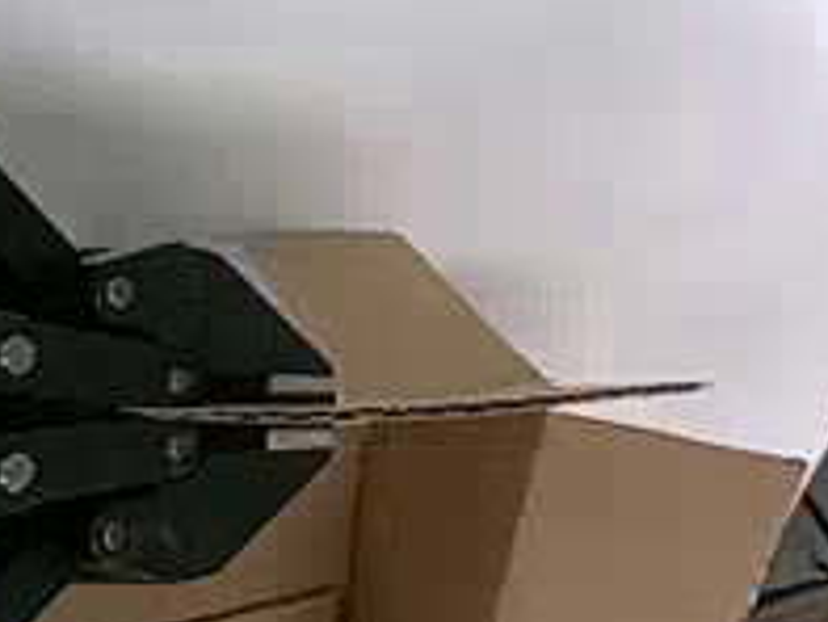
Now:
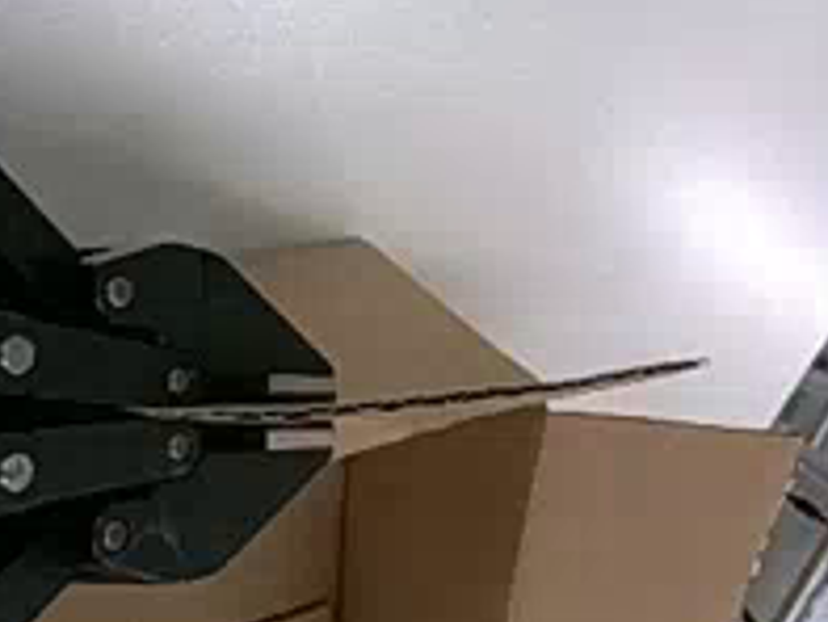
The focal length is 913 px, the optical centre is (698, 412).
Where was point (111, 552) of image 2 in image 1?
on the gripper
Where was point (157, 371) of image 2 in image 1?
on the gripper
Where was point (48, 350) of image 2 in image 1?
on the gripper
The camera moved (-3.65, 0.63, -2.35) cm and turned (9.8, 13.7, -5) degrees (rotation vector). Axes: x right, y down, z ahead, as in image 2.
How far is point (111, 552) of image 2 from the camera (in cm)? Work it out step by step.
Match in image 1: it moves with the camera, so can't triangulate
Depth by eye: about 13.6 cm
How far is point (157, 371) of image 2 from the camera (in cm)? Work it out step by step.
Match in image 1: it moves with the camera, so can't triangulate
Depth by eye: about 14.6 cm
